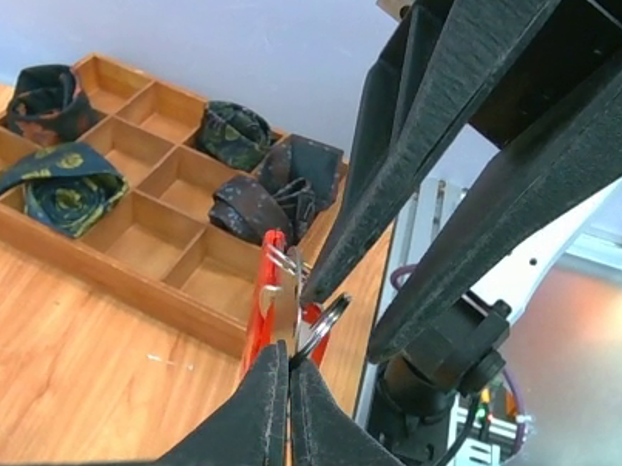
Comparing the spot at column 13, row 226 and the spot at column 582, row 48, the smaller distance from the camera belongs to the spot at column 582, row 48.
The camera's distance to the spot at column 448, row 346 comes out to forty-two centimetres.
The range from the camera to the spot at column 98, row 298 is fifty-four centimetres.
Seen from the camera, the spot at column 591, row 131 lies at a depth of twelve centimetres.
Depth-wise, of the spot at column 525, row 326 and the spot at column 377, row 88, the nearer is the spot at column 377, row 88.
distance from the spot at column 13, row 226 to the spot at column 582, row 48 is roughly fifty-two centimetres
